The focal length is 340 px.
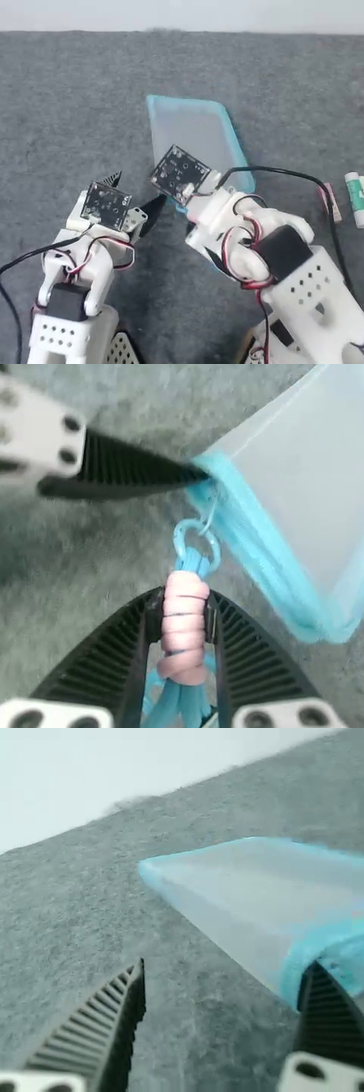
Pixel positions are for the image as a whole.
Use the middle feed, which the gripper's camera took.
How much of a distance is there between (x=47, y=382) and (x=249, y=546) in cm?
18.9

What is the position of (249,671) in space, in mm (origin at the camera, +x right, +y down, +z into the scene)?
(18, 33, 90)

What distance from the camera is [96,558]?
0.786 ft

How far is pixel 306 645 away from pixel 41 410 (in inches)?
8.89

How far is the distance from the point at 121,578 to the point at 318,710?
7.15 inches

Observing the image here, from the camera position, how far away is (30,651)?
9.05 inches

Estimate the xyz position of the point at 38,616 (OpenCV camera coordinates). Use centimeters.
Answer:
(-9.4, 4.7, 23.3)

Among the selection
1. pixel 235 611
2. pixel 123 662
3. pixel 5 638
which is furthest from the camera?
pixel 5 638

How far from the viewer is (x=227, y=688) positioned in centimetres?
8.5

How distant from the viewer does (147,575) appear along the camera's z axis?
0.241 m

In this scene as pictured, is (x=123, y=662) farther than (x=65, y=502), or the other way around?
(x=65, y=502)

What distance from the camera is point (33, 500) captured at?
0.787 feet

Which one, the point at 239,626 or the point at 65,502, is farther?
the point at 65,502

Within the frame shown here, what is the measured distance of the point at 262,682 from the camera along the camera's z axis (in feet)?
0.279

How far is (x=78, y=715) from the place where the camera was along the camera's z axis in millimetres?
72

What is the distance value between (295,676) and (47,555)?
0.194m

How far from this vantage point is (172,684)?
12.5 centimetres
